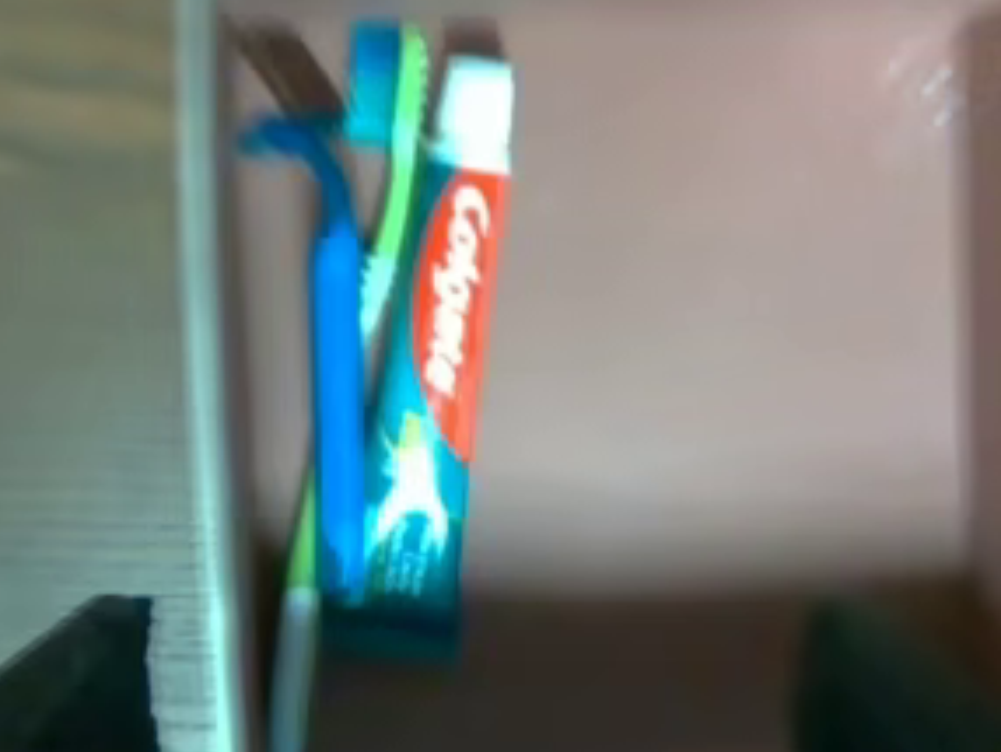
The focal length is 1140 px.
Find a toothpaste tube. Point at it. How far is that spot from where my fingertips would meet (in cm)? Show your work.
Where the fingertips would meet: pixel (436, 656), depth ≈ 9.5 cm
Toothpaste tube: pixel (407, 617), depth ≈ 27.5 cm
Ahead = object depth − fingertip depth = 27.5 − 9.5 = 18.0 cm
Right of the fingertips ≈ -0.9 cm
Down from the fingertips ≈ 5.4 cm
Total distance = √(ahead² + right² + down²) = √(18.0² + (-0.9)² + 5.4²) = 18.8 cm
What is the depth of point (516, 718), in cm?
29.1
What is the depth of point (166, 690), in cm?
28.2
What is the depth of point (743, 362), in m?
0.295
